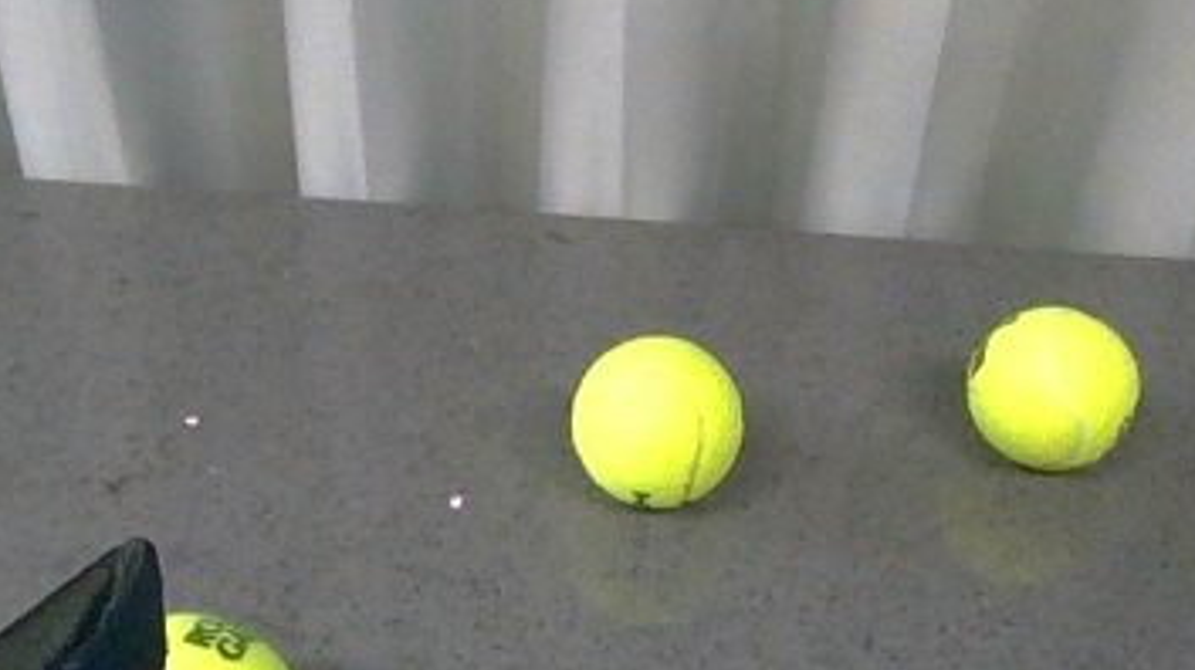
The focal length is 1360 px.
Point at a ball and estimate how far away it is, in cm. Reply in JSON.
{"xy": [655, 417], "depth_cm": 50.5}
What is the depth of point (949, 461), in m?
0.574
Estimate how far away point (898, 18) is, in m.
0.672
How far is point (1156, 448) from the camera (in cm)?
59.4
